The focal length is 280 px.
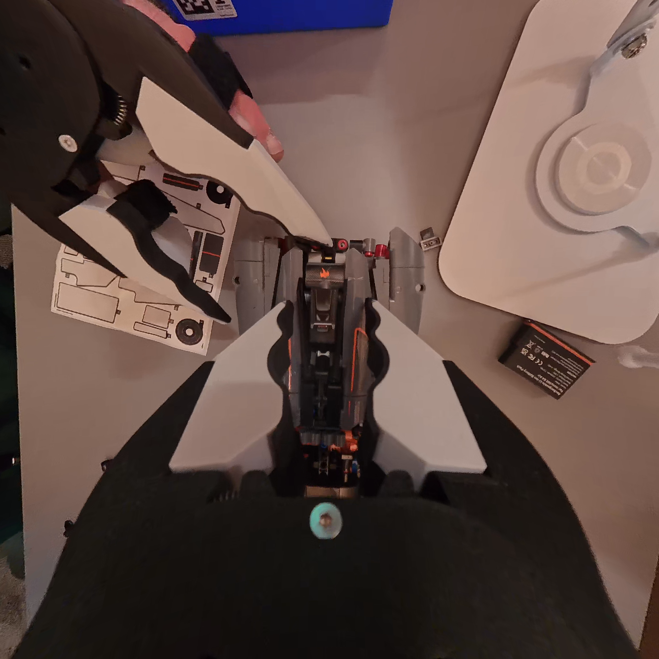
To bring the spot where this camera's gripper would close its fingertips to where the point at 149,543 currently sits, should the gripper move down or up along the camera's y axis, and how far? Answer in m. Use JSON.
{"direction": "down", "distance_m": 0.051}

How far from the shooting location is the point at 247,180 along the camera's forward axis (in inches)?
4.98

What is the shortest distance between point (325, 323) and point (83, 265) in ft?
0.785

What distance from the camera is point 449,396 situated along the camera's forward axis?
0.262 feet

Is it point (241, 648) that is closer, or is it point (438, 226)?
point (241, 648)

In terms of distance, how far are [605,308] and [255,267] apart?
261 mm

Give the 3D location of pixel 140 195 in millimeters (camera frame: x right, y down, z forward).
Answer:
(-106, -75, 156)

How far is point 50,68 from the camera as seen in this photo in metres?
0.096

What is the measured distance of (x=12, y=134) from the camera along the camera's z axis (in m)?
0.108

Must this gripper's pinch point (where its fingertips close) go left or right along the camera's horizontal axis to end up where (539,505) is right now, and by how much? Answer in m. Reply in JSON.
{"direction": "right", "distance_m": 0.042}

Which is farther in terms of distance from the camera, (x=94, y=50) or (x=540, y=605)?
(x=94, y=50)

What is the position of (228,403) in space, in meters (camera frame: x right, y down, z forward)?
(-0.028, 0.021, 0.076)

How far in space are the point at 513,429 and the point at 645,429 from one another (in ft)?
0.860

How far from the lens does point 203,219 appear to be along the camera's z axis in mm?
234

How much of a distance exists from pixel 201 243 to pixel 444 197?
0.665 feet

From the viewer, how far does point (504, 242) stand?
0.702ft

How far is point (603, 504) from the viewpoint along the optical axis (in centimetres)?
23.0

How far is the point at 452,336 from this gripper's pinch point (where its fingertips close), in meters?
0.127

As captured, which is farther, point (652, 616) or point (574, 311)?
point (652, 616)

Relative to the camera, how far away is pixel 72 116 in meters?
0.105

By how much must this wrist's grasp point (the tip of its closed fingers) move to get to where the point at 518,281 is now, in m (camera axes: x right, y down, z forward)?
(0.147, -0.023, 0.064)

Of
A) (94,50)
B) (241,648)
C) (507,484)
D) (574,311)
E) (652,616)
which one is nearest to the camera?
(241,648)

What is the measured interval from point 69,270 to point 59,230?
0.144 m

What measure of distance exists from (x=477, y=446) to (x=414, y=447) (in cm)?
1.5

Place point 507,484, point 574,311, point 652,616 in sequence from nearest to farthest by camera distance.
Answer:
point 507,484 < point 574,311 < point 652,616

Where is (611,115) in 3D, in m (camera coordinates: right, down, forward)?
(0.199, -0.151, 0.196)

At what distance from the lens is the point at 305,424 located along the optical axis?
6.70 inches
